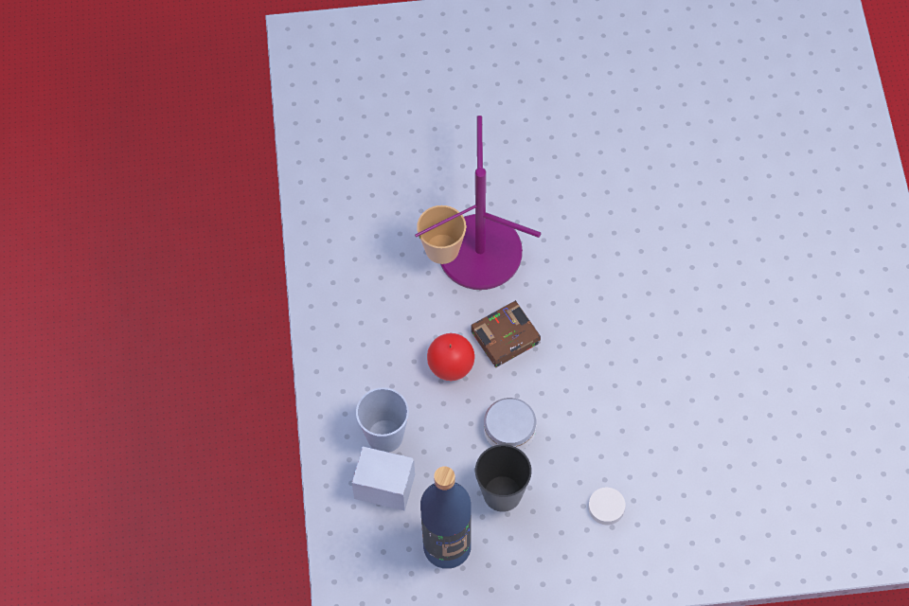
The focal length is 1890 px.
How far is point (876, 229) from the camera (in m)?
3.247
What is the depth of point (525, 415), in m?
3.060
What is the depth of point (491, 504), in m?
2.993
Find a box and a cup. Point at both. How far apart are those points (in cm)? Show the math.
Box: pixel (383, 478), depth: about 297.3 cm
Cup: pixel (443, 235), depth: about 314.8 cm
Difference across the image: about 39.9 cm
Depth difference = 314.8 - 297.3 = 17.5 cm
Total distance = sqrt(difference across the image^2 + depth difference^2) = sqrt(39.9^2 + 17.5^2) = 43.6 cm
